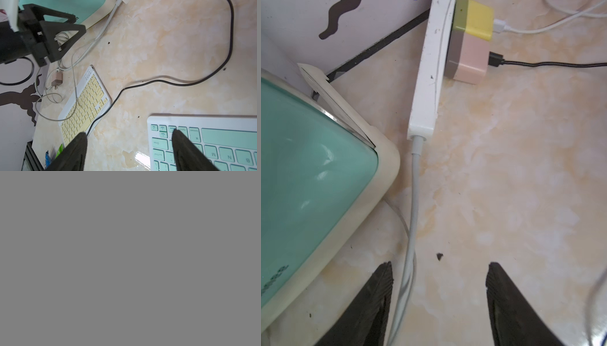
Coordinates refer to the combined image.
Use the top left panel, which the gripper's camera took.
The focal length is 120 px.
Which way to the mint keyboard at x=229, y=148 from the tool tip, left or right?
Right.
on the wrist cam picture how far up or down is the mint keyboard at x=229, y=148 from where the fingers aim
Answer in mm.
71 mm down.
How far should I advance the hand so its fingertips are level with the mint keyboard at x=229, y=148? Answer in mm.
38 mm.
